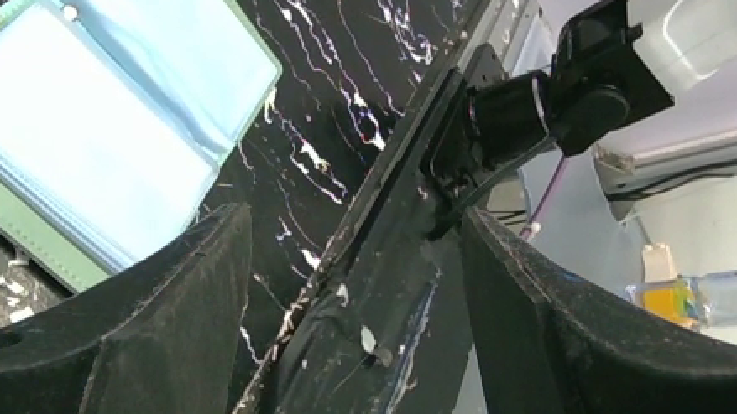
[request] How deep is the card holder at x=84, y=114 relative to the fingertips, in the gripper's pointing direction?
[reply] 7.7 cm in the pointing direction.
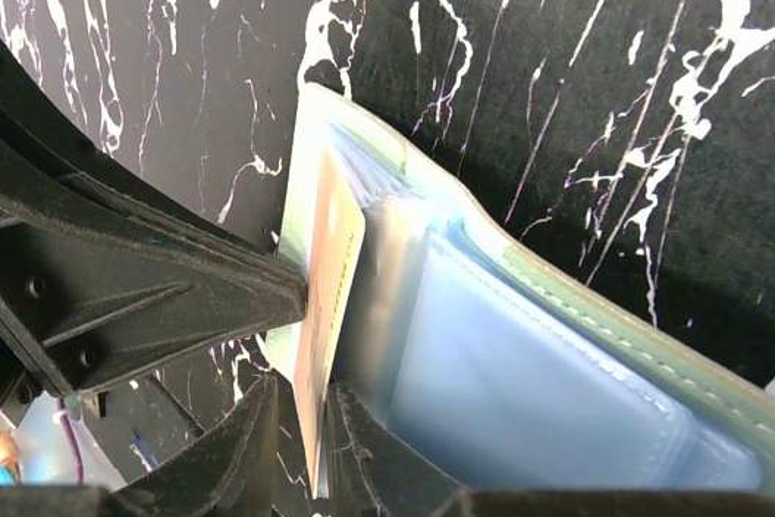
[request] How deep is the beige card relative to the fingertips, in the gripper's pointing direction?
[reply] 2.3 cm in the pointing direction.
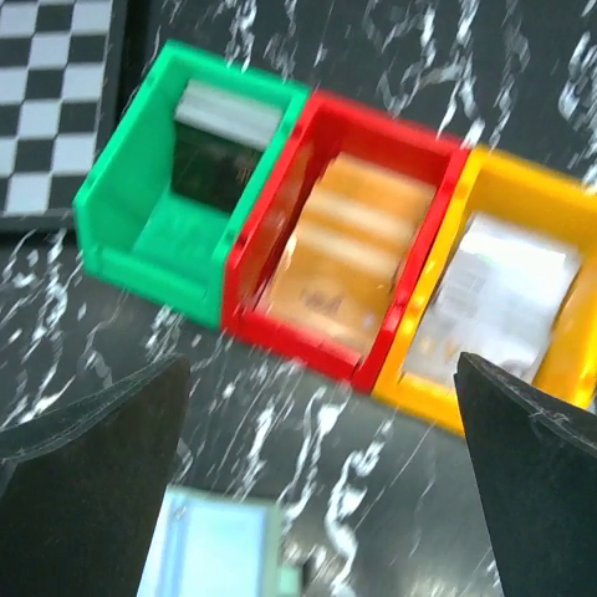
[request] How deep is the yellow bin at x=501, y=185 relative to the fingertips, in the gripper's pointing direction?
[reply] 20.4 cm in the pointing direction.
